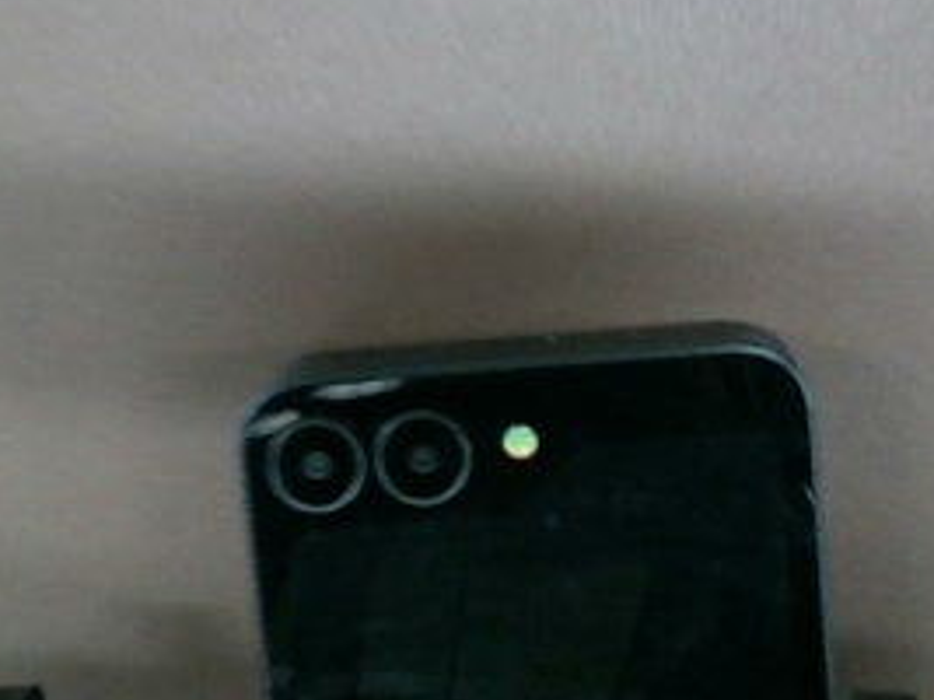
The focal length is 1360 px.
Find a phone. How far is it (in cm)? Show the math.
Location: (536, 554)
Opposite edges: (267, 681), (825, 638)
Apparent size = √((825 − 267)² + (681 − 638)²) = 560 px
Physical size ≈ 6.7 cm
Depth = focal length × physical size ÷ apparent size = 1360 × 6.7 ÷ 560 = 16.3 cm
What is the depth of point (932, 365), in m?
0.176
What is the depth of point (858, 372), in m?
0.176
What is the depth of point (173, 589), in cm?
18.2
